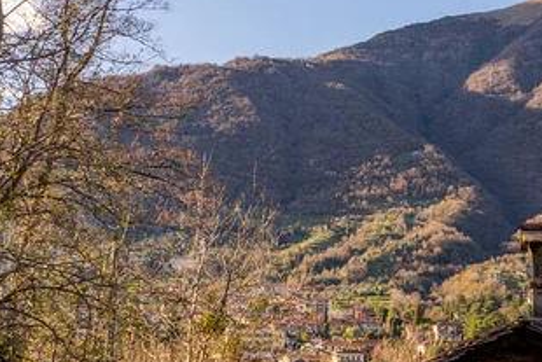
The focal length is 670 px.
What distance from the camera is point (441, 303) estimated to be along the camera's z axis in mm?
43820

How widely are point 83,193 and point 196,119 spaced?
5817 centimetres

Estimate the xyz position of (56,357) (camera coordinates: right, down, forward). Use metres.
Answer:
(-2.51, 2.09, 8.26)

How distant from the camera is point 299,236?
57.6 m

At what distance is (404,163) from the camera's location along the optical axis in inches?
2949

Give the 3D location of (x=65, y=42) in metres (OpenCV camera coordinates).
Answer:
(-2.23, -1.52, 7.69)

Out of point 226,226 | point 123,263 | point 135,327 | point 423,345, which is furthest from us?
point 423,345

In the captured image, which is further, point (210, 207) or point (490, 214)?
point (490, 214)

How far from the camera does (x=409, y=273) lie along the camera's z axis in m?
50.7

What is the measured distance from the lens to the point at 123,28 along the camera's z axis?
837 centimetres

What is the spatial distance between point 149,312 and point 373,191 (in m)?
63.1

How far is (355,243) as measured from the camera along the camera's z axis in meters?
56.7

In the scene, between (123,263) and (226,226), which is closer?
(123,263)

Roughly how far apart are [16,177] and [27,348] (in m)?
2.17

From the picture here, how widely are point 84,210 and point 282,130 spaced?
222 feet

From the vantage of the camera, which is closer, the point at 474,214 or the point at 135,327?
the point at 135,327

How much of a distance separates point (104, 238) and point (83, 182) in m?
1.04

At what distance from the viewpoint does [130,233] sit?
1148cm

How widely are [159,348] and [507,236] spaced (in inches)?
1875

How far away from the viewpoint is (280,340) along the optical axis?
59.0ft

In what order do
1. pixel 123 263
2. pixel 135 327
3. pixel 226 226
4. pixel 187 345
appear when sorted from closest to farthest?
pixel 135 327, pixel 123 263, pixel 187 345, pixel 226 226

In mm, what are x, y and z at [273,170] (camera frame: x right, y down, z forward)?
(363, -1050, 67775)

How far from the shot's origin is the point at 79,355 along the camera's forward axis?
7.70 m
